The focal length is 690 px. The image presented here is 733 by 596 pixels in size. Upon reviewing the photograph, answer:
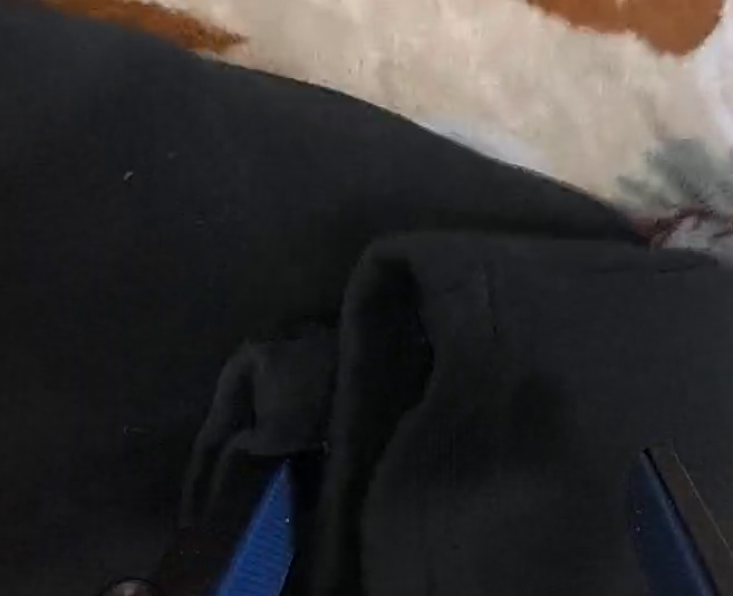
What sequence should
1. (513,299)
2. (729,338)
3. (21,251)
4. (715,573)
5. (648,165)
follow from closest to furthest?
(715,573) → (21,251) → (513,299) → (729,338) → (648,165)

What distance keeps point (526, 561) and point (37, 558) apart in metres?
0.087

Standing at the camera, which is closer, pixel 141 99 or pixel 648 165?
pixel 141 99

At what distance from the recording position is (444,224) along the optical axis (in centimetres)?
13.1

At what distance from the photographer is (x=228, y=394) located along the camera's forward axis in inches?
4.40

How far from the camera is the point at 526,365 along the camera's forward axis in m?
0.120

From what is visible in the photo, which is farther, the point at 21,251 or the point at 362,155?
the point at 362,155

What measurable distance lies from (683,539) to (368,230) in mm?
74

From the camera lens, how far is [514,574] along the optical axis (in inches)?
4.58

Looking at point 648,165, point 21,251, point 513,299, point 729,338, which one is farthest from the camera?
point 648,165

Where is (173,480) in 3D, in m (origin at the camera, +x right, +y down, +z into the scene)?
(-0.034, 0.031, 0.112)

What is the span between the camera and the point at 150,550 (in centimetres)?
11.0

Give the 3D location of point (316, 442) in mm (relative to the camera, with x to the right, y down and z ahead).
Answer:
(-9, 24, 112)

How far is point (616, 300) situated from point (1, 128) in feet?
0.391

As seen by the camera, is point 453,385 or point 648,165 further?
point 648,165

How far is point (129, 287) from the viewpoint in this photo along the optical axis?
0.106 metres

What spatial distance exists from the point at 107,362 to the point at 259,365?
0.083 ft

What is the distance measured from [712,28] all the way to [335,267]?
193 mm

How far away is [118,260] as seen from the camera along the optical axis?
0.105 meters

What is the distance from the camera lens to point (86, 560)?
0.105 m

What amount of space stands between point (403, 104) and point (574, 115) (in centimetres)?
5.8

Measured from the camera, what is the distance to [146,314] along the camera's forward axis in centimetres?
10.8

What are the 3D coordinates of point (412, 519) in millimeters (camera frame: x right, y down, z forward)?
(7, 37, 110)
